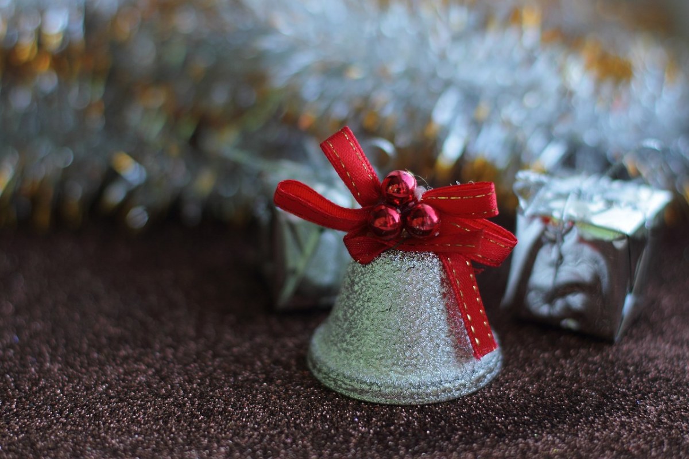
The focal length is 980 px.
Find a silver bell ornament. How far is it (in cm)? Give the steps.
Location: (403, 282)
Opposite edges: (345, 127), (426, 402)
Apparent size = sqrt((426 - 345)^2 + (402 - 127)^2) = 287 px
Real size ≈ 6.2 cm
Depth = focal length * real size / apparent size = 980 * 6.2 / 287 = 21.2 cm
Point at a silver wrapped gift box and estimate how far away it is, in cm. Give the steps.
Location: (582, 251)
Opposite edges: (558, 326), (607, 178)
Apparent size = sqrt((607 - 558)^2 + (326 - 178)^2) = 156 px
Real size ≈ 3.8 cm
Depth = focal length * real size / apparent size = 980 * 3.8 / 156 = 23.9 cm
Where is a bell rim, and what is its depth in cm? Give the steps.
Location: (403, 390)
Opposite edges: (313, 375), (496, 375)
Apparent size = 496 - 313 = 183 px
Real size ≈ 4.0 cm
Depth = focal length * real size / apparent size = 980 * 4.0 / 183 = 21.4 cm
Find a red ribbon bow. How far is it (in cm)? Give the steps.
Location: (447, 244)
Opposite edges: (286, 180), (496, 265)
Apparent size = sqrt((496 - 286)^2 + (265 - 180)^2) = 227 px
Real size ≈ 4.9 cm
Depth = focal length * real size / apparent size = 980 * 4.9 / 227 = 21.2 cm
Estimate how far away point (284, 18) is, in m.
0.28
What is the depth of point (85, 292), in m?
0.27
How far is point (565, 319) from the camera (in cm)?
24.0
